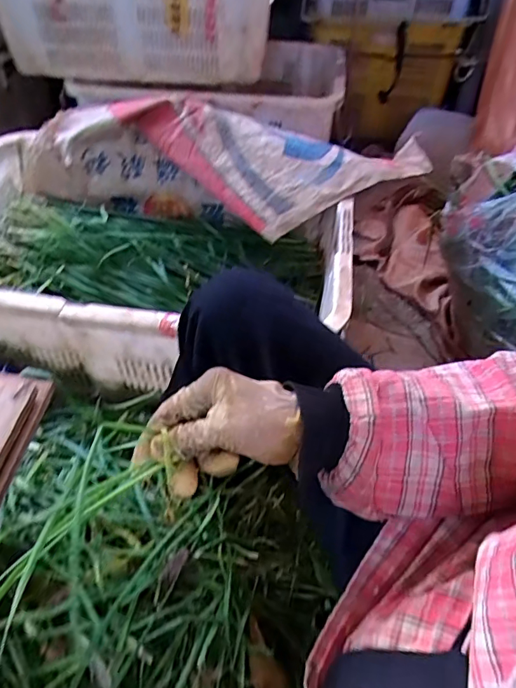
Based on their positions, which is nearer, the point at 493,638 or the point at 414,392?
the point at 493,638

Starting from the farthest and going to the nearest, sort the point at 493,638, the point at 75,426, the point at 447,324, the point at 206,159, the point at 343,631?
the point at 447,324 > the point at 206,159 > the point at 75,426 > the point at 343,631 > the point at 493,638

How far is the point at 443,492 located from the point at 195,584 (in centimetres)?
28.6

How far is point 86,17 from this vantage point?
1.015 m

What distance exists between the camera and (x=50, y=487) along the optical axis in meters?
0.536

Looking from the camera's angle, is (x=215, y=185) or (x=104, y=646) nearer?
(x=104, y=646)

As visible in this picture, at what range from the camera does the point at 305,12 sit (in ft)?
4.543

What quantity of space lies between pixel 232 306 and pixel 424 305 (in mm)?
769

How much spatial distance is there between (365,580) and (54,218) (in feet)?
2.444

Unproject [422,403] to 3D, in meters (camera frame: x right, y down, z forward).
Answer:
(0.114, 0.041, 0.334)

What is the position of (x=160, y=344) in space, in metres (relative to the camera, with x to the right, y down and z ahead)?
(-0.128, 0.000, 0.630)

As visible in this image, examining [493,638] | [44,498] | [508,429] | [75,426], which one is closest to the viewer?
[493,638]

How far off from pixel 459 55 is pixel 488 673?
5.102 feet

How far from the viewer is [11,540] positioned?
0.506m

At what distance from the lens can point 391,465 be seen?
0.343 m

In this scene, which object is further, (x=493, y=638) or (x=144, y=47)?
(x=144, y=47)

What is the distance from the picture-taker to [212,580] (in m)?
0.493

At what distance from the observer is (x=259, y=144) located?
0.763 m

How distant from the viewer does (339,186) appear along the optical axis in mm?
769

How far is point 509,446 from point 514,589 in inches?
4.69

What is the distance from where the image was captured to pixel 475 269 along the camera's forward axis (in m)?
0.834

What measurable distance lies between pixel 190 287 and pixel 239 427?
1.773ft

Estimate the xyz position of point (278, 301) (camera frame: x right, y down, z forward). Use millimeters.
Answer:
(19, -40, 450)
